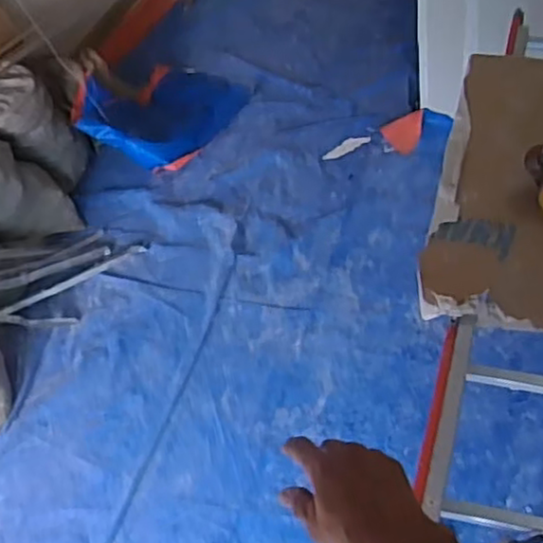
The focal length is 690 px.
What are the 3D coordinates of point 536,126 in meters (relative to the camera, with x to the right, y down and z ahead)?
(0.655, -0.360, 1.597)

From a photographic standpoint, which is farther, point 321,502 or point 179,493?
point 179,493

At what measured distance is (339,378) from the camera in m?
2.697

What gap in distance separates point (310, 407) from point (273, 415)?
5.52 inches

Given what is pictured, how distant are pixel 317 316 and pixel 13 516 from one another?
1.274 meters

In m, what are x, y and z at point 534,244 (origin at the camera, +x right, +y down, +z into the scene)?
(0.566, -0.059, 1.399)

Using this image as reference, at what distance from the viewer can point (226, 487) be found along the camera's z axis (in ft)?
8.362

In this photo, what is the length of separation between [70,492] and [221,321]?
807mm

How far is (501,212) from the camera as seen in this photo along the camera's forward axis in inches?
57.83

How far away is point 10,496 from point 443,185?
2018mm

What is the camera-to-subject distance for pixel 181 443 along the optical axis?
2.661 meters

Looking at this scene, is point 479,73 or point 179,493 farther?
point 179,493

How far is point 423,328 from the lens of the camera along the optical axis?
9.465ft

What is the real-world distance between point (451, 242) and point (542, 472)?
1.451 metres

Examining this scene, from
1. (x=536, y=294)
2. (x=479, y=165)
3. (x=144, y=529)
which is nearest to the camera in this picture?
(x=536, y=294)

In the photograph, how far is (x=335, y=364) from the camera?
2716mm

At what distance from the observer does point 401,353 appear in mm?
2857

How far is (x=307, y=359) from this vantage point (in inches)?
107.61

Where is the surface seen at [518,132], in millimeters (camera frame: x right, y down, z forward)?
(619, -350, 1627)

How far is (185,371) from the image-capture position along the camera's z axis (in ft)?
9.322

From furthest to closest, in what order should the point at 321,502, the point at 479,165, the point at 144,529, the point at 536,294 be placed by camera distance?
the point at 144,529 → the point at 479,165 → the point at 536,294 → the point at 321,502

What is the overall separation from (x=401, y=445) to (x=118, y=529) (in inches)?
40.82

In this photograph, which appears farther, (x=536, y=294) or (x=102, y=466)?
(x=102, y=466)
